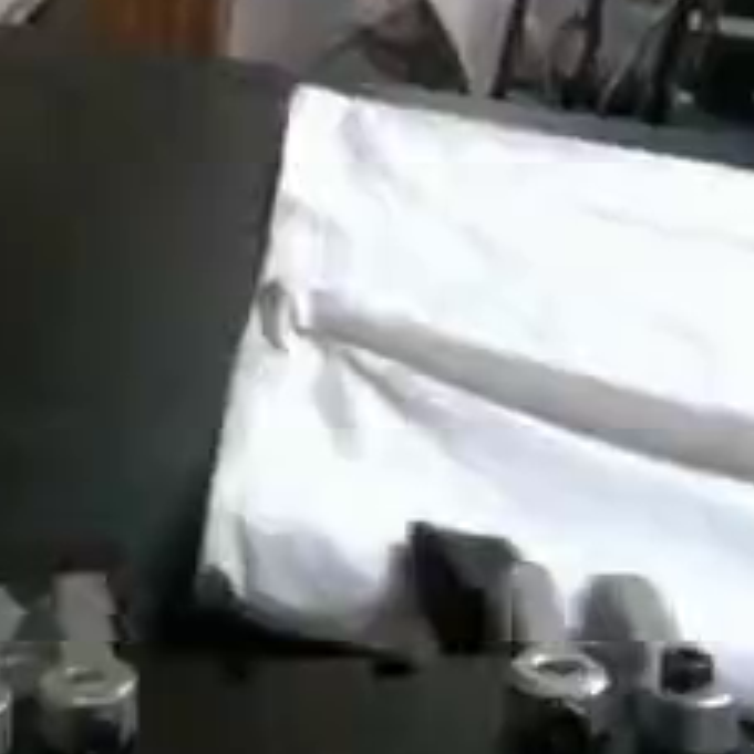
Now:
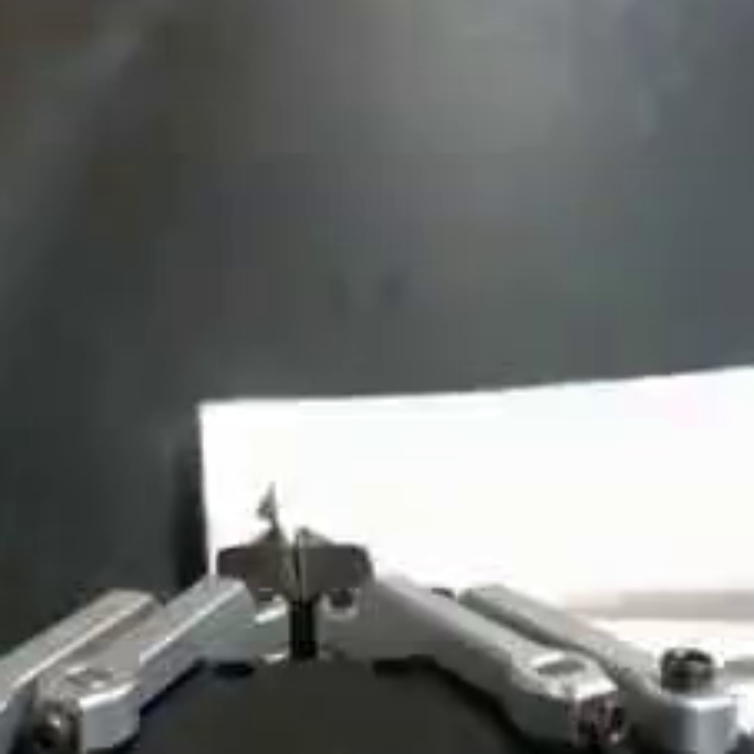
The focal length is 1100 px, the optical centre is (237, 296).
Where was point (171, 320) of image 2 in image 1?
out of view
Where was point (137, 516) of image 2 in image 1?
out of view
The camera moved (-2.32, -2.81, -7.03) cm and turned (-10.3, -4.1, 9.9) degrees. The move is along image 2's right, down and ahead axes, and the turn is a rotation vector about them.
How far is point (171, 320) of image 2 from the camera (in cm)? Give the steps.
Same point in image 1: out of view, so can't triangulate
Estimated depth ≈ 35.4 cm
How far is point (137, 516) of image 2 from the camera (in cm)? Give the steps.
Same point in image 1: out of view, so can't triangulate
Estimated depth ≈ 28.9 cm
